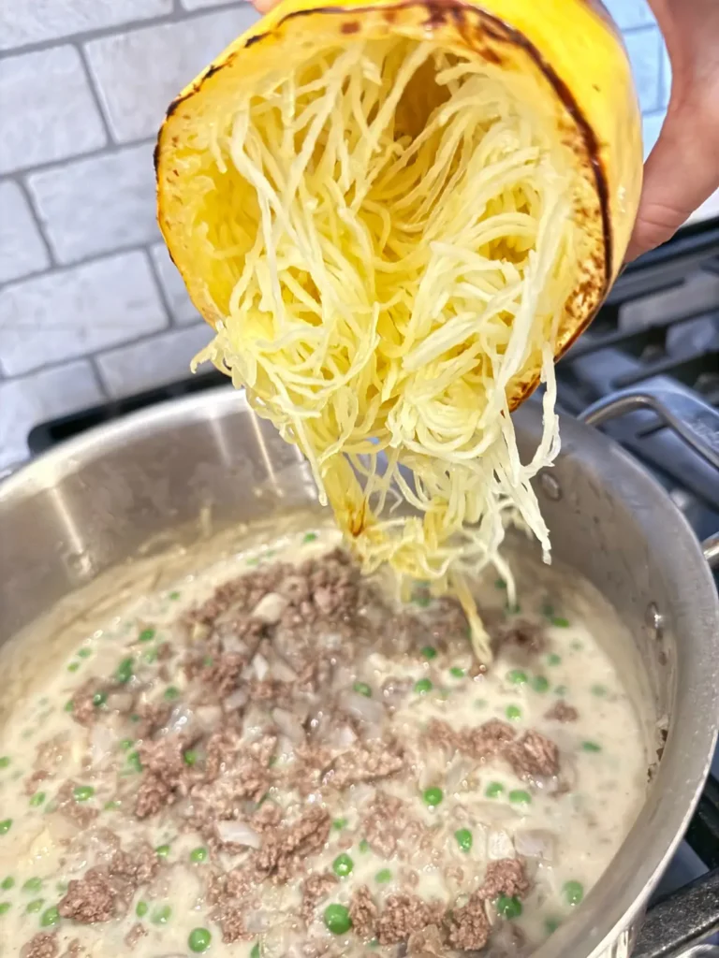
Quick one: depth of the browned meat piece at x=292, y=846? Answer: The depth is 0.410 m.
Is point x=314, y=225 nearer the camera than point x=20, y=209, or is it the reverse? Answer: Point x=314, y=225, it seems.
Checking: how far is point x=260, y=743 from my camera right now? Answer: Approximately 0.444 m.
How far back from the lens is point x=174, y=681? Answer: The camera is 0.481 m from point x=174, y=681.
Give an estimate of the distance between point x=20, y=209 and the browned meat piece at x=292, y=846. Answer: approx 0.250 m
